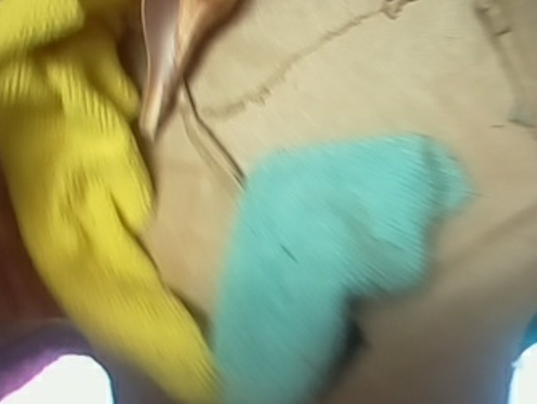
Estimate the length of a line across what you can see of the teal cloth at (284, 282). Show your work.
Physical size ≈ 10.8 cm
Opposite edges: (214, 363), (414, 134)
Size in pixels = √((414 − 214)² + (363 − 134)²) = 304 px
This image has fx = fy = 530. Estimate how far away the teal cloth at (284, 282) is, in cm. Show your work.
Depth = focal length × physical size ÷ size in pixels = 530 × 10.8 ÷ 304 = 18.8 cm
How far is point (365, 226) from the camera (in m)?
0.177
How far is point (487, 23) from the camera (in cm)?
18.4
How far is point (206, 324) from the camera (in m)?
0.198
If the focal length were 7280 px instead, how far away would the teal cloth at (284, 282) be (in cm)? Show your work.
Depth = focal length × physical size ÷ size in pixels = 7280 × 10.8 ÷ 304 = 258.6 cm
